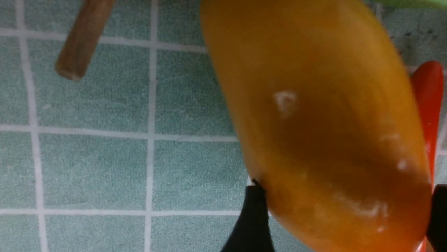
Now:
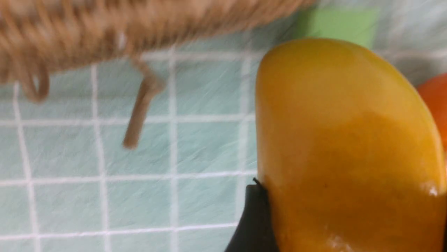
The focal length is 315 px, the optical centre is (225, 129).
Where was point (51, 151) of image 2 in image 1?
out of view
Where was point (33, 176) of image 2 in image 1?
out of view
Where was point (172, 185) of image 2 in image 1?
[147, 150]
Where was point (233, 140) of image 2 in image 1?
hidden
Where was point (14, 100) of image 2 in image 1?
out of view
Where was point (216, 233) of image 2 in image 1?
[210, 223]
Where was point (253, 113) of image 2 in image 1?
hidden
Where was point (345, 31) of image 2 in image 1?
out of view
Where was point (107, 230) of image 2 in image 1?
[41, 209]
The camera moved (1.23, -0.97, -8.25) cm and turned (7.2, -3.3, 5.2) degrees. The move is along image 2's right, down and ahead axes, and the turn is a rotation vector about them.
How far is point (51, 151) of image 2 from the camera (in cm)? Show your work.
In image 1: out of view, so can't triangulate
Estimated depth ≈ 21.6 cm
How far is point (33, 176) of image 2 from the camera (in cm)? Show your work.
In image 1: out of view, so can't triangulate
Estimated depth ≈ 21.9 cm
